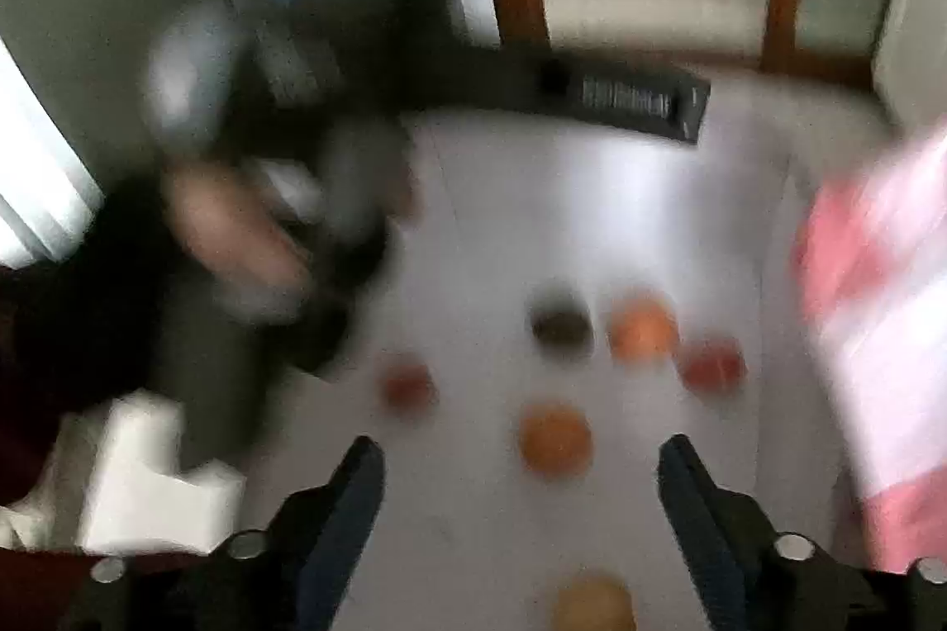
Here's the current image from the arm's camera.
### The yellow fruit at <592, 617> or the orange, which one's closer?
the yellow fruit

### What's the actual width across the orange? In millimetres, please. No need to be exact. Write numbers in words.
forty-nine millimetres

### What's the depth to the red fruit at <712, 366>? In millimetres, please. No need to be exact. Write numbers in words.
three hundred sixteen millimetres

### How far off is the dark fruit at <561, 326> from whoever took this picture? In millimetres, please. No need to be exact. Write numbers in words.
three hundred fifty-four millimetres

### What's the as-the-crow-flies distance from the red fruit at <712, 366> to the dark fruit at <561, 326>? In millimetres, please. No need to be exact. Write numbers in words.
one hundred seven millimetres

